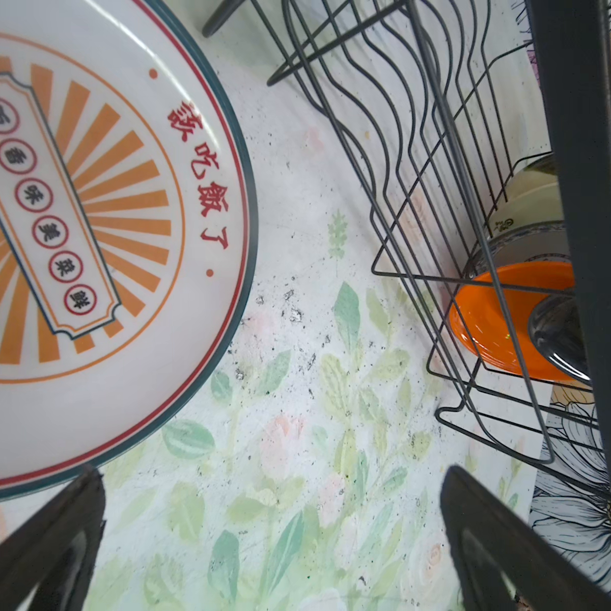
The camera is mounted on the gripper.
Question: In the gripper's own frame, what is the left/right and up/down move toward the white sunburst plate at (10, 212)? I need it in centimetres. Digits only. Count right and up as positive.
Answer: (-9.1, 5.8)

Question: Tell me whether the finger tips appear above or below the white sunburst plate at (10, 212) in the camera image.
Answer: below

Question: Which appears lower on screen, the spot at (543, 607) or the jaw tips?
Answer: the spot at (543, 607)

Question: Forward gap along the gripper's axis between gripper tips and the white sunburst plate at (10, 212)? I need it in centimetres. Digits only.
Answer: 5.9

